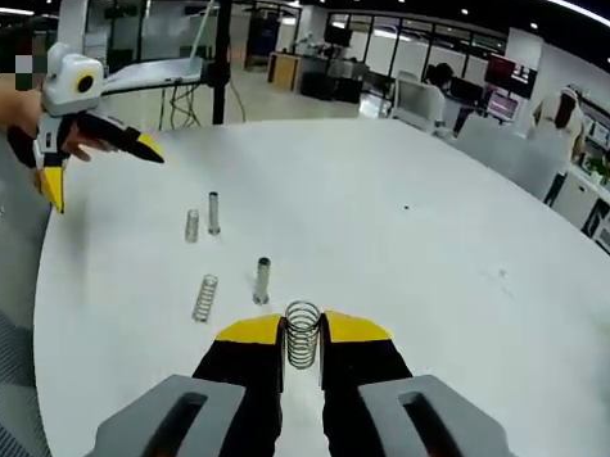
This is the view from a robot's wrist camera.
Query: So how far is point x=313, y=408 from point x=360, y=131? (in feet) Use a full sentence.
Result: Taking depth into account, point x=313, y=408 and point x=360, y=131 are 2.7 feet apart.
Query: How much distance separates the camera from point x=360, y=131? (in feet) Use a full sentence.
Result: Point x=360, y=131 has a depth from the camera of 2.8 feet.
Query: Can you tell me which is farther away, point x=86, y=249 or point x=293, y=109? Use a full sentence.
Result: Depth comparison of point x=86, y=249 and point x=293, y=109: the farther is point x=293, y=109.
